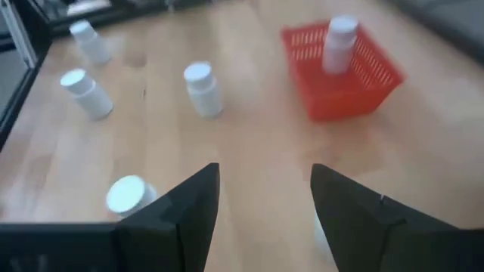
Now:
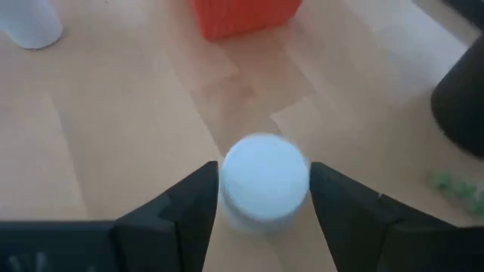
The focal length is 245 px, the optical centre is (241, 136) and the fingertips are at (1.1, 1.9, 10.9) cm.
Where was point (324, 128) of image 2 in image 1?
[394, 191]
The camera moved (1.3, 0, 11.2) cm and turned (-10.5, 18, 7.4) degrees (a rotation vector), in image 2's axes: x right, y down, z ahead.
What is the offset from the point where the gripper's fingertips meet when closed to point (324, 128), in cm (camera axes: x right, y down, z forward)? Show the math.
Same point in image 1: (394, 191)
Lens distortion: small
Without the rotation = (394, 191) rotated by (10.5, -18, -7.4) degrees = (303, 128)
Parallax in x = 303 - 324 = -21 px
Pixels from centre = 303 - 241 = 62 px
Depth = (focal length · move right - pixels from centre · move ahead) / parallax = (245 · 1.3 - 62 · 11.2) / (-21) = (318.5 - 694.4) / (-21) = -375.9 / (-21) = 17.9 cm
Right of the camera = (x - centre x) · depth / focal length = (324 - 241) · 17.9 / 245 = 6.1 cm
Down from the camera = (y - centre y) · depth / focal length = (128 - 136) · 17.9 / 245 = -0.6 cm
Offset = (right, down, depth) - fingertips = (6.1, -0.6, 17.9) - (1.1, 1.9, 10.9) = (5.0, -2.5, 7.0) cm
Between the fingers? no
